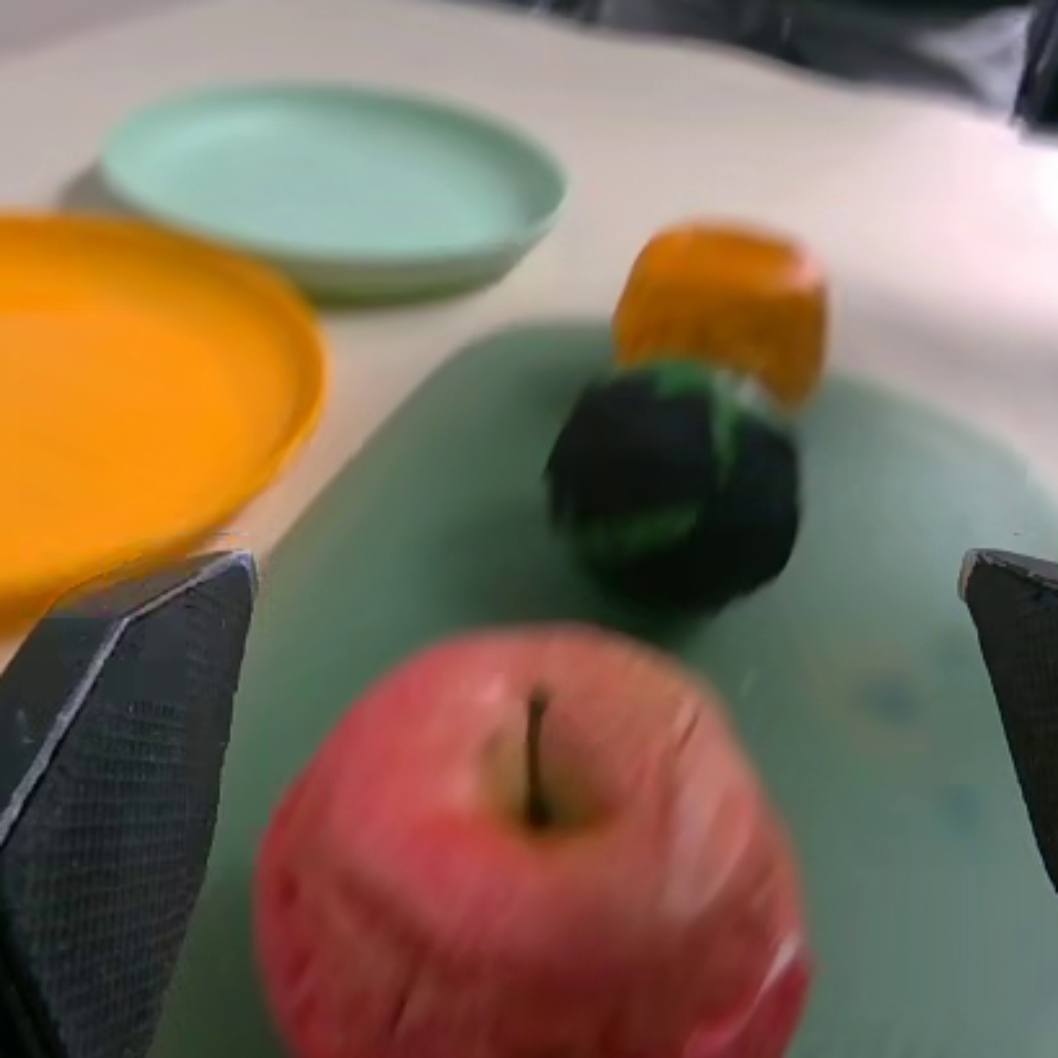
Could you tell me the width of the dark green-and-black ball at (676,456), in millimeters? Looks like 57 millimeters.
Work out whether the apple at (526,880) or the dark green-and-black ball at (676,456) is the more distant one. My answer is the dark green-and-black ball.
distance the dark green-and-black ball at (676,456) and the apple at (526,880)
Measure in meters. Roughly 0.124 meters in a straight line.
